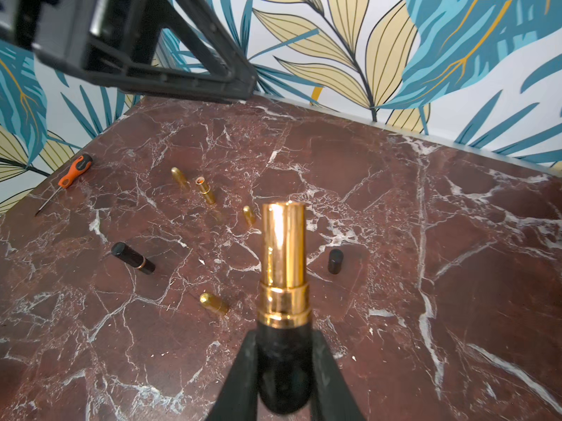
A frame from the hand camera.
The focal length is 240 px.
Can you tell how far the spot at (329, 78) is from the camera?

531 mm

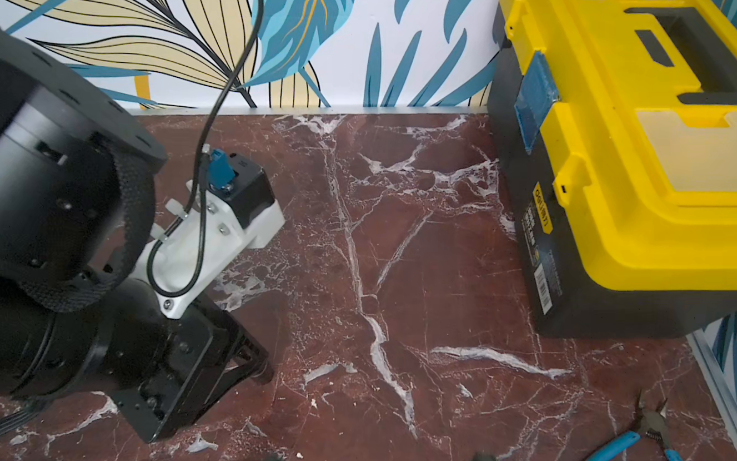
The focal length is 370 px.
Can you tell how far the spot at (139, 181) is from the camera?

142 mm

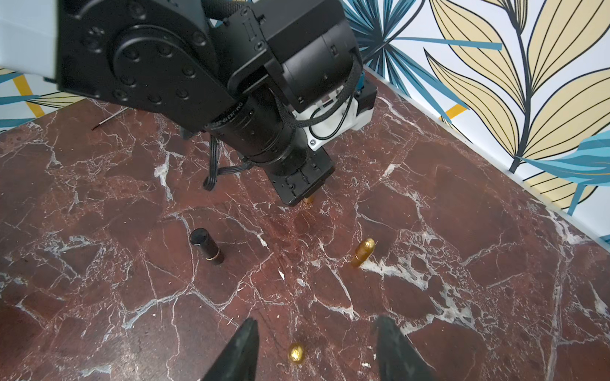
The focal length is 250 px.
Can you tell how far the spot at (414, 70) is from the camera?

509 mm

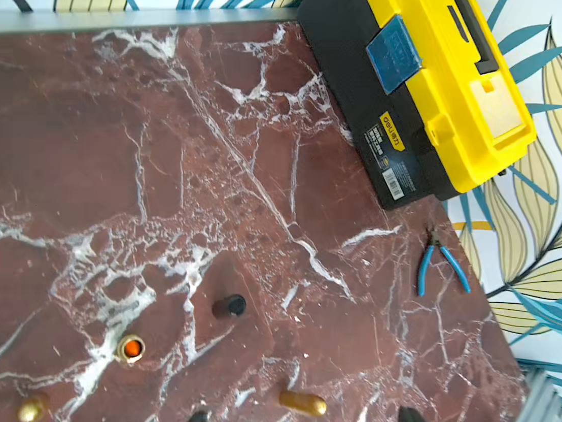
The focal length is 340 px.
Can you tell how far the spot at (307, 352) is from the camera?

397 mm

